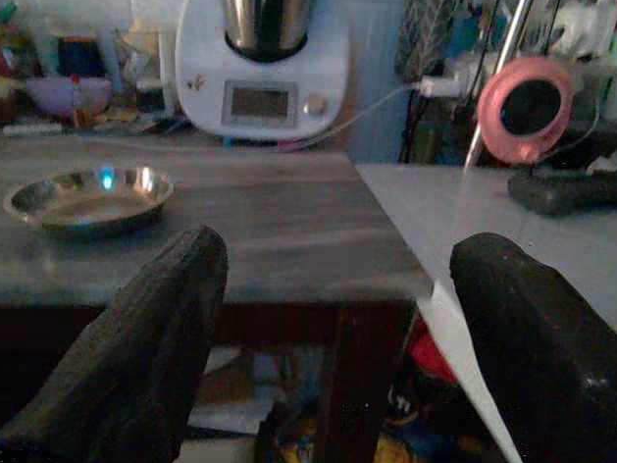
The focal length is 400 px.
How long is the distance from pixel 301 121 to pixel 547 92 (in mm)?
357

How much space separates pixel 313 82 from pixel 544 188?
0.39m

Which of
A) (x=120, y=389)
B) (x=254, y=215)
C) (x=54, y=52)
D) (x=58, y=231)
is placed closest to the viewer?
(x=120, y=389)

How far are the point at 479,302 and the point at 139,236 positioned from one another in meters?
0.33

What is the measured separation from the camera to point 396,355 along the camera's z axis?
353 millimetres

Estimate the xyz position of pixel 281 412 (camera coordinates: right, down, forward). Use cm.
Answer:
(-5.4, 35.7, 78.8)

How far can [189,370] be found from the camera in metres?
0.08

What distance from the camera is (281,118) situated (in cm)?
64.1

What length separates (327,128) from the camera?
2.131 feet

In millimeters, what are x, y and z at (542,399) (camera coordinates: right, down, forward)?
(39, 28, 66)

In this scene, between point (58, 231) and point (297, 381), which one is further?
point (297, 381)

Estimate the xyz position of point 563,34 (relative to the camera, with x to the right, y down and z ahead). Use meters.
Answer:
(0.439, -0.339, 0.678)

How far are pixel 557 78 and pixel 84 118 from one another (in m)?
0.73

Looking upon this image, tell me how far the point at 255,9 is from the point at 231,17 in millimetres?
55

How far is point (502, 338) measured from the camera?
0.256ft

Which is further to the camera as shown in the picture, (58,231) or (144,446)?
(58,231)

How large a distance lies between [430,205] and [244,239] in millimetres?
240

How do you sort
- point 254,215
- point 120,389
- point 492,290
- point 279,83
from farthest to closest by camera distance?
1. point 279,83
2. point 254,215
3. point 492,290
4. point 120,389

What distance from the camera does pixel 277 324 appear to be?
328 millimetres

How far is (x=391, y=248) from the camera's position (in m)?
0.37

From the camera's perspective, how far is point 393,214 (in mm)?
453

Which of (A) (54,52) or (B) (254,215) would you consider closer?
(B) (254,215)

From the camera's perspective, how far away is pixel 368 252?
36.5cm
